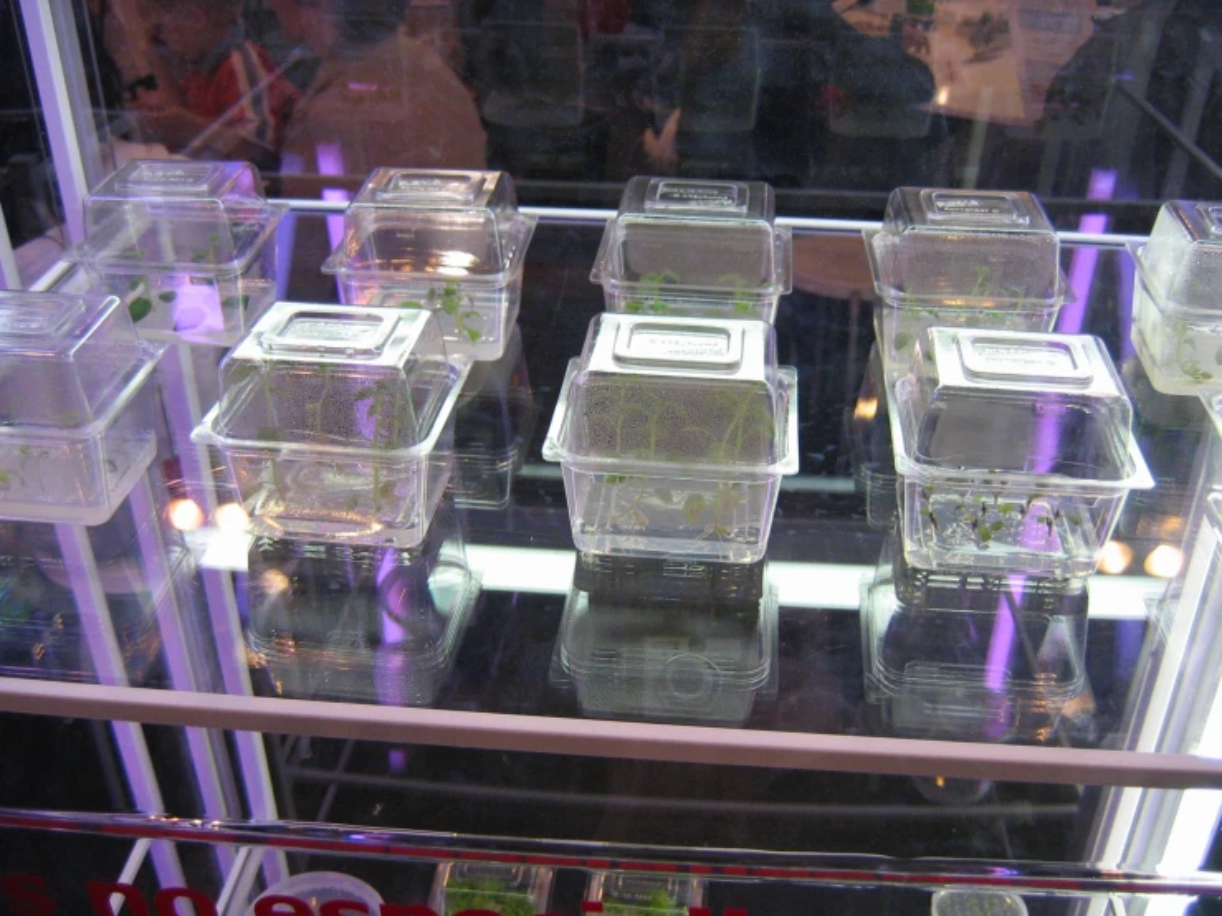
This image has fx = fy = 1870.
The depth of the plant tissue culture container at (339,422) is 83 centimetres.
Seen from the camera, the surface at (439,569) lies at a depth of 85 centimetres.
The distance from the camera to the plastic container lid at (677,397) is 82 centimetres.
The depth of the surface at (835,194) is 110 centimetres.
